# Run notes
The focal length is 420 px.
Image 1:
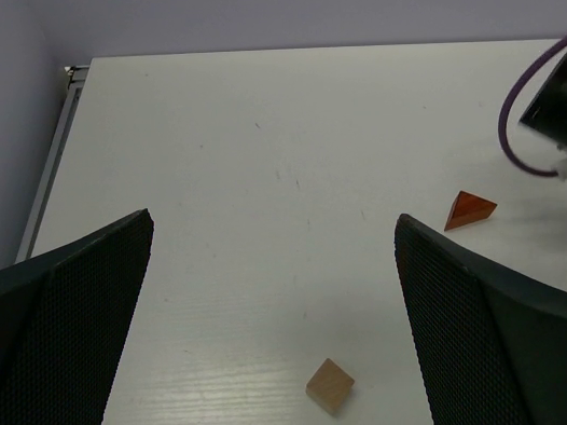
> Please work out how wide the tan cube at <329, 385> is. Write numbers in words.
three centimetres
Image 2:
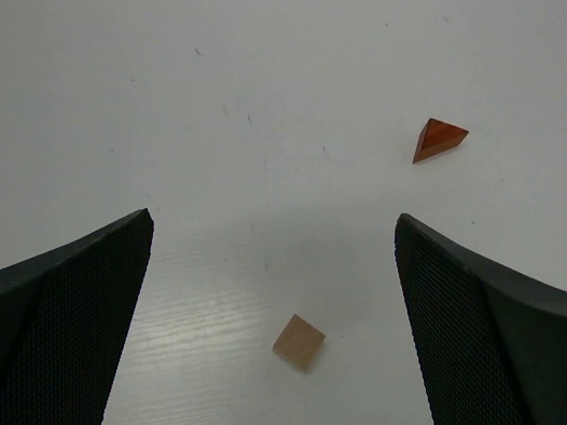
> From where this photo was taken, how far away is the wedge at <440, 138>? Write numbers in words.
forty-two centimetres
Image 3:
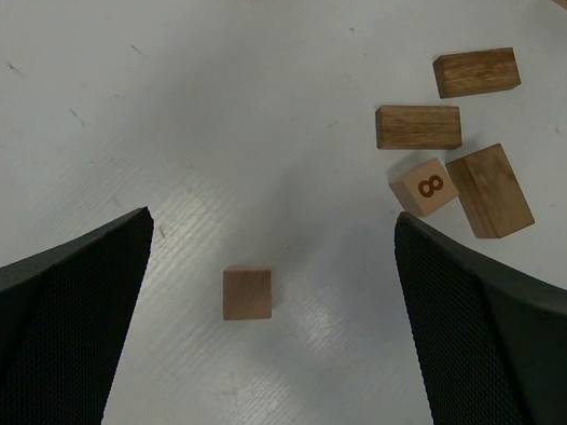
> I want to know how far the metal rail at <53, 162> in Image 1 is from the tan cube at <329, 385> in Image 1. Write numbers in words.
forty-four centimetres
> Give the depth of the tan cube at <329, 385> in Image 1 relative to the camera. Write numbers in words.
thirty-six centimetres
